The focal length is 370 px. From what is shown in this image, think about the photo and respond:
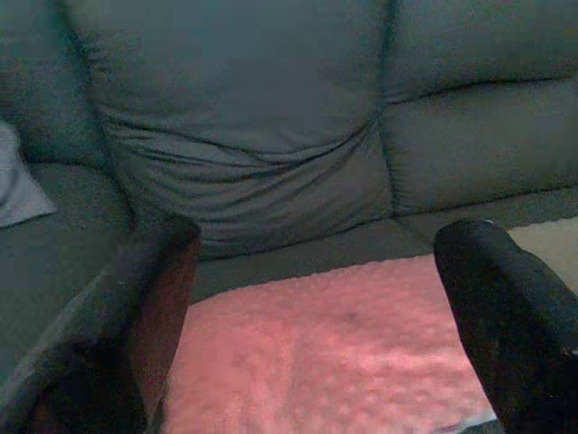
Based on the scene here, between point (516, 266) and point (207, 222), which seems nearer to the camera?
point (516, 266)

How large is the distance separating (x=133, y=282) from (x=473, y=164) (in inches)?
28.94

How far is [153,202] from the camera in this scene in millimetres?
552

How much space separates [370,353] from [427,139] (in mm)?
468

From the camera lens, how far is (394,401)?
31.2 cm

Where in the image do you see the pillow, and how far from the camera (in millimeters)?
(335, 353), 332 millimeters

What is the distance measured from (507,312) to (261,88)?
1.654 ft

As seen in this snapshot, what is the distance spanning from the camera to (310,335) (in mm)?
339

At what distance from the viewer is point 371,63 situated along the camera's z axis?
1.972ft

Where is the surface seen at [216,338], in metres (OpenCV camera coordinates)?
(-0.070, 0.113, 0.340)

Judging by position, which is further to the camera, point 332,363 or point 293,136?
point 293,136

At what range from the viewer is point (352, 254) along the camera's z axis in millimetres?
598

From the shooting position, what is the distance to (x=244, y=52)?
19.74 inches

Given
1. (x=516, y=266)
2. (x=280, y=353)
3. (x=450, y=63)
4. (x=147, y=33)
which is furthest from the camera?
(x=450, y=63)

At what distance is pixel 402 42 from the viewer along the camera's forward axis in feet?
2.051

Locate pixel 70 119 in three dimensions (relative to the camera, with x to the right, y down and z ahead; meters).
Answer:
(-0.327, -0.142, 0.541)

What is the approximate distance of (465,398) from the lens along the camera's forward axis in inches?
12.66

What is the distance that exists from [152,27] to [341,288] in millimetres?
404
